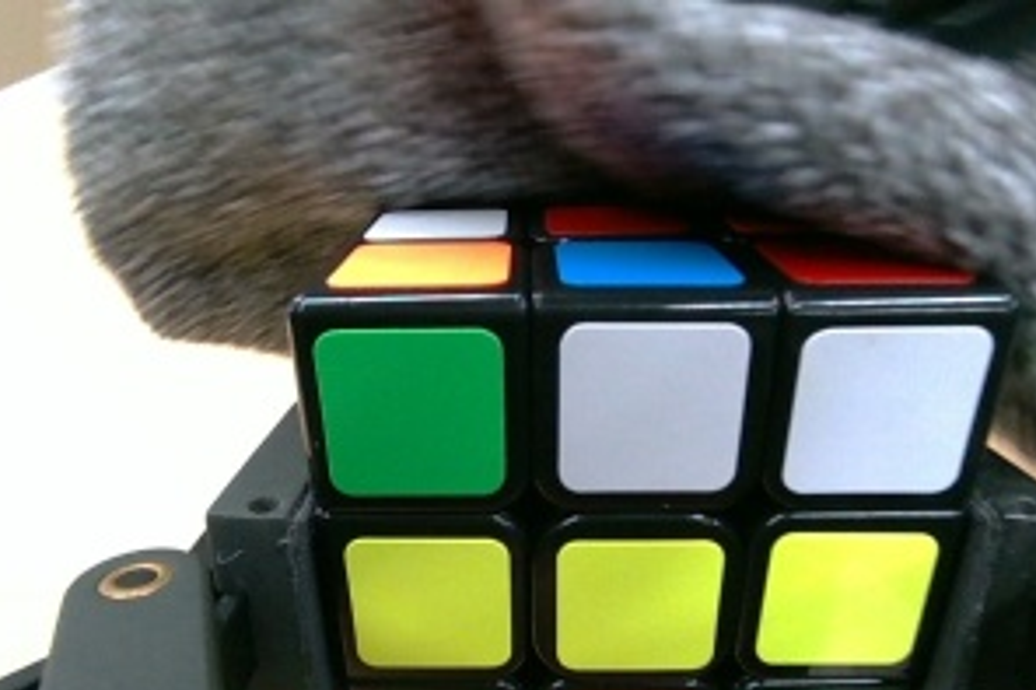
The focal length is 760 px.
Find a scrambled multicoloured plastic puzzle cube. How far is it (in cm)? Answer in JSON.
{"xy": [645, 408], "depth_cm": 6.7}
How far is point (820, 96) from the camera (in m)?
0.073
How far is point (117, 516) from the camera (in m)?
0.230
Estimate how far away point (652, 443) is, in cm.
6.9
